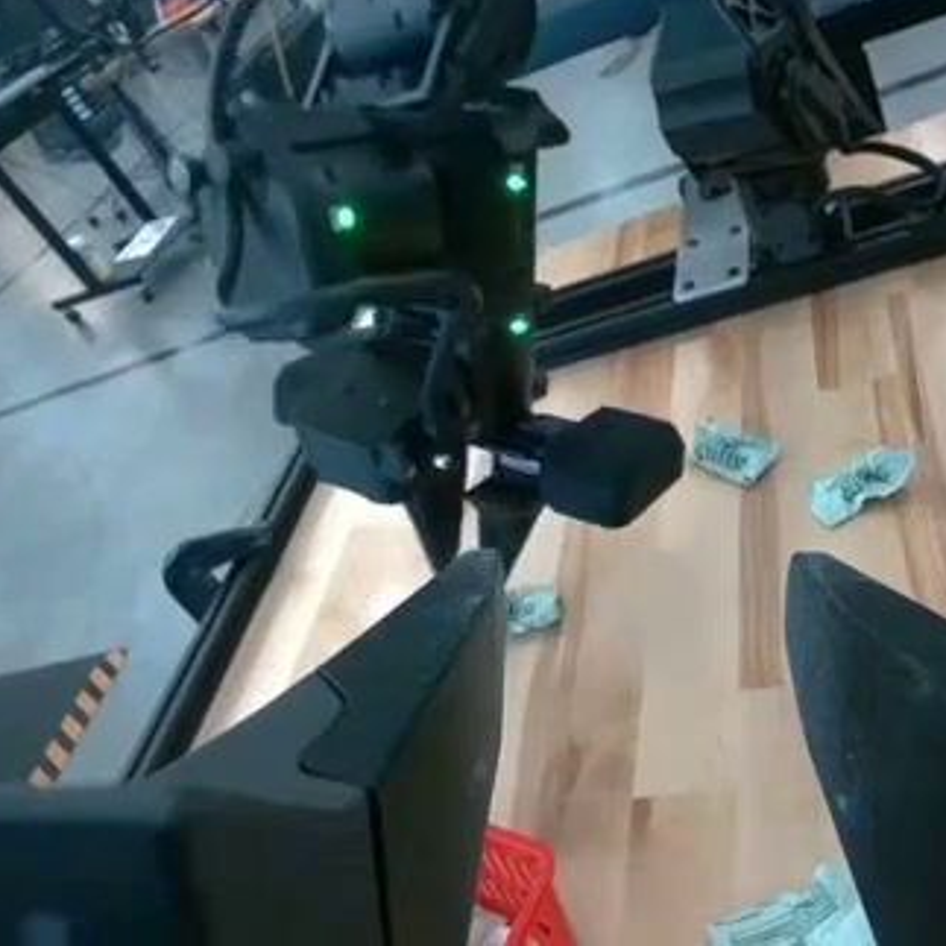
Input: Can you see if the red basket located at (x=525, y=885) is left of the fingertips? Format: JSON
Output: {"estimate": true}
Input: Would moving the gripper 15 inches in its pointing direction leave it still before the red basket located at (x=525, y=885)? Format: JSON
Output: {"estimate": false}
